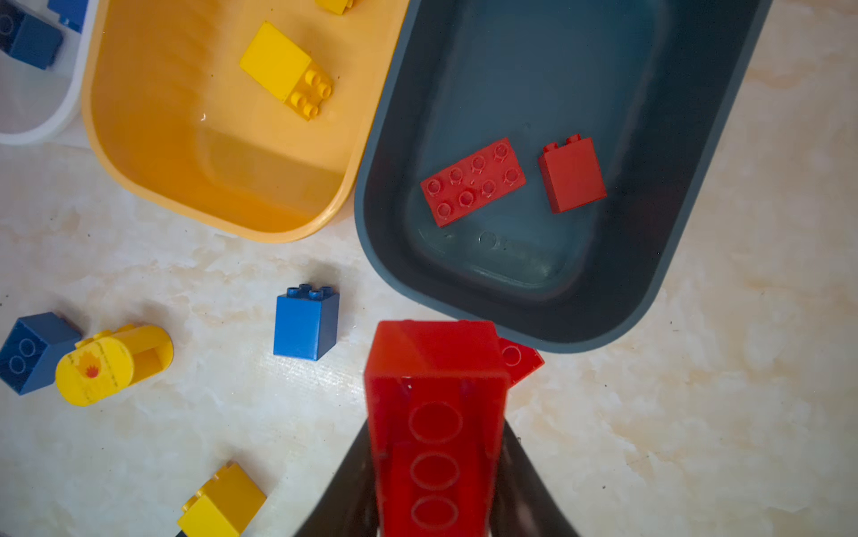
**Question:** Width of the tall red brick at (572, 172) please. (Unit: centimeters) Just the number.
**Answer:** 3.5

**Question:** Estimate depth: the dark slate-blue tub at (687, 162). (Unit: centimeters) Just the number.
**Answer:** 15.2

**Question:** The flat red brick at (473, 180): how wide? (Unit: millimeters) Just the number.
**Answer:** 32

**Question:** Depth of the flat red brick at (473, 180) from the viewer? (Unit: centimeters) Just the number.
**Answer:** 19.7

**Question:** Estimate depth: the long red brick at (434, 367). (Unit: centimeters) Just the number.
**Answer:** 6.3

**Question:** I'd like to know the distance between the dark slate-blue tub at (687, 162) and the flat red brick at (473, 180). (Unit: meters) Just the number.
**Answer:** 0.112

